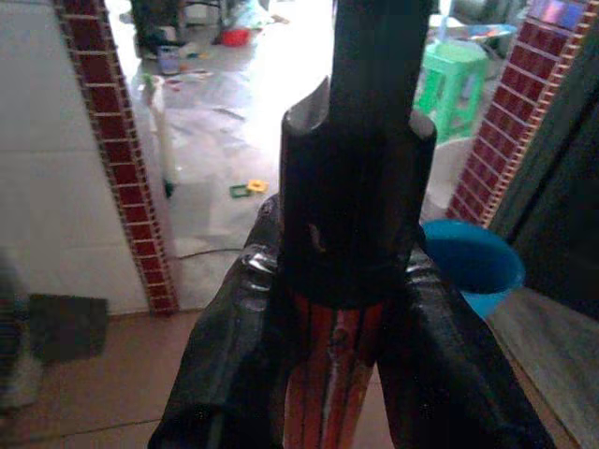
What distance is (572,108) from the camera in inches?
33.11

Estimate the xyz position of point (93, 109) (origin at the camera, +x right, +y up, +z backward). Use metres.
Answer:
(-0.345, 0.187, -0.625)

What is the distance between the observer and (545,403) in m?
0.878

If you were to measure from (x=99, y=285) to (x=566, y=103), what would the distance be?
1.128 meters

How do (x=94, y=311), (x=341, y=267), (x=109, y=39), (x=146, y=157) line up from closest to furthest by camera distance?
(x=341, y=267) → (x=109, y=39) → (x=146, y=157) → (x=94, y=311)

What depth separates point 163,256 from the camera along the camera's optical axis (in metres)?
0.858

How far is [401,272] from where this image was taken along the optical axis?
66 millimetres

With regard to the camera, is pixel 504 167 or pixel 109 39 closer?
pixel 109 39

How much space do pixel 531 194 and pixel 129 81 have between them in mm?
963

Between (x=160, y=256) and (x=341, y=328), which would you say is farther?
(x=160, y=256)

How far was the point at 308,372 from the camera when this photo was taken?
0.264 feet

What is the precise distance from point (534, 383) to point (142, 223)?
38.27 inches

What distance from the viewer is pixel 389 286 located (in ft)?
0.215

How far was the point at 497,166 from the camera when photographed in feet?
3.181

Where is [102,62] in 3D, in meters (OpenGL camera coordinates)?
(-0.304, 0.245, -0.577)

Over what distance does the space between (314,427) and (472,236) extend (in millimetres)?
988

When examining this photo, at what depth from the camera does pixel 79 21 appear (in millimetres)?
540

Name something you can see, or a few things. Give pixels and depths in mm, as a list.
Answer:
- red handle [328,369]: 78 mm
